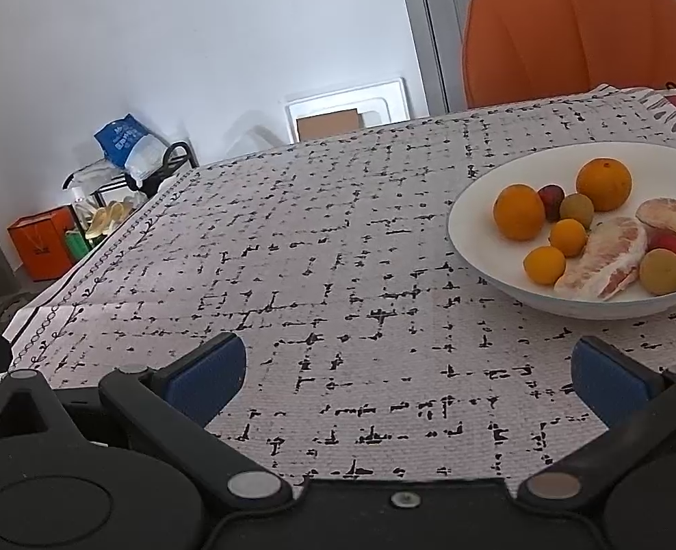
Prompt: Which lies at the greater depth: the orange chair seen at (x=587, y=38) or the spot at (x=316, y=325)?
Response: Looks like the orange chair seen at (x=587, y=38).

Prompt: How far into the scene is the spot at (x=42, y=6), counting from the camera?
Response: Roughly 181.2 cm from the viewpoint.

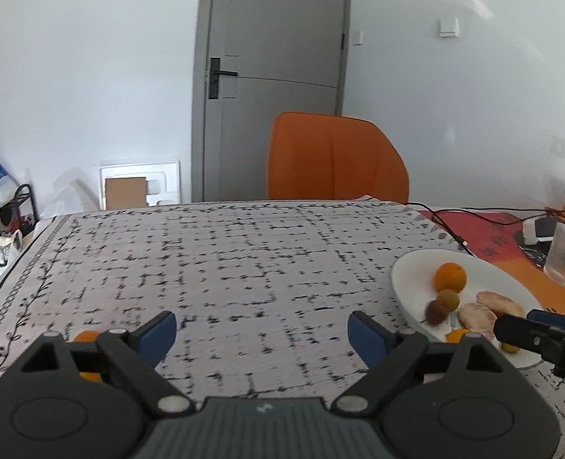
Prompt: Which lies at the greater depth: the grey door seen at (x=271, y=92) or the orange chair seen at (x=336, y=158)?
Response: Looks like the grey door.

Prompt: How far into the scene is the pale tablecloth seen at (x=225, y=264), counting from the camera?
Response: Roughly 34.5 cm from the viewpoint.

